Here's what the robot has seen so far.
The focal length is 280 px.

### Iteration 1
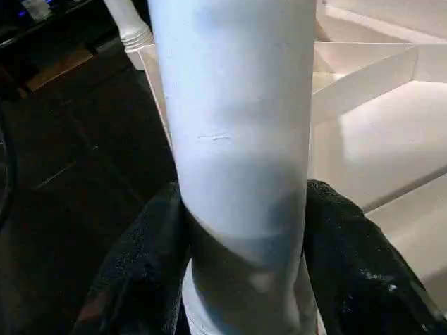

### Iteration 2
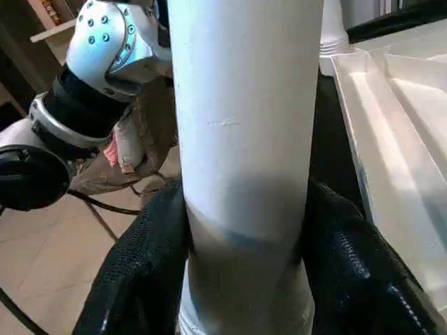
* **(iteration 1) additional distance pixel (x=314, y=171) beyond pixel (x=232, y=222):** 14.5 cm

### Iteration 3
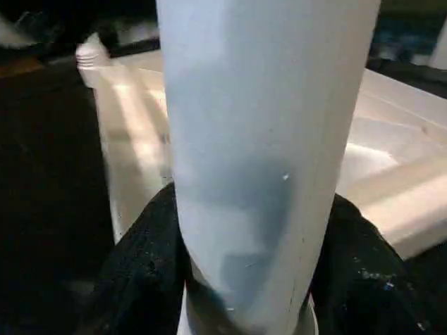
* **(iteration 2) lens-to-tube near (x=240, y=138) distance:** 6.7 cm

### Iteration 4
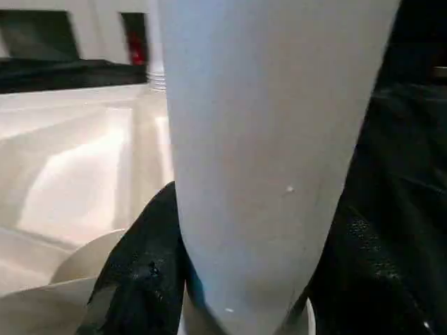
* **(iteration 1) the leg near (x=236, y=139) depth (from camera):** 6.6 cm
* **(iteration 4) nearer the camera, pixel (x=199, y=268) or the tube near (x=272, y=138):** the tube near (x=272, y=138)
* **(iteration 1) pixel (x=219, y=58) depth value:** 6.0 cm
